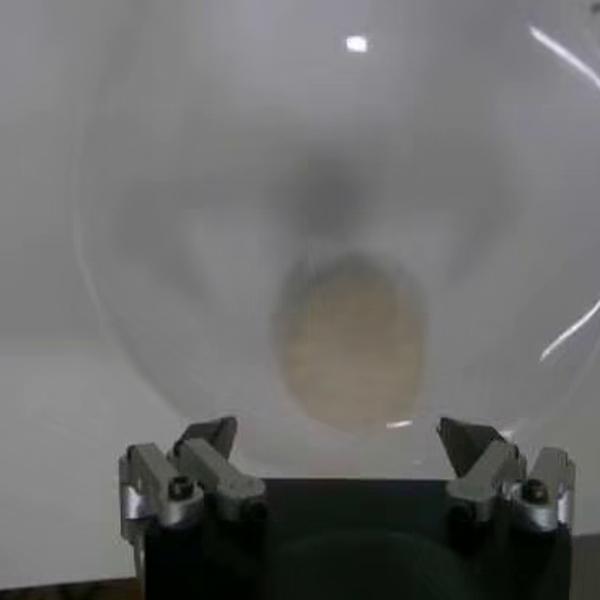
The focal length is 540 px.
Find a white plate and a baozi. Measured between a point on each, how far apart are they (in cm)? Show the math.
White plate: pixel (196, 212), depth ≈ 30.0 cm
Baozi: pixel (352, 341), depth ≈ 31.4 cm
Offset in the image plane ≈ 11.5 cm
Depth offset = 31.4 − 30.0 = 1.4 cm
Distance = √(offset in the image plane² + depth offset²) = √(11.5² + 1.4²) = 11.6 cm
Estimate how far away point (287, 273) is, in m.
0.311
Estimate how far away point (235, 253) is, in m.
0.306
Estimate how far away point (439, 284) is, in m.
0.324
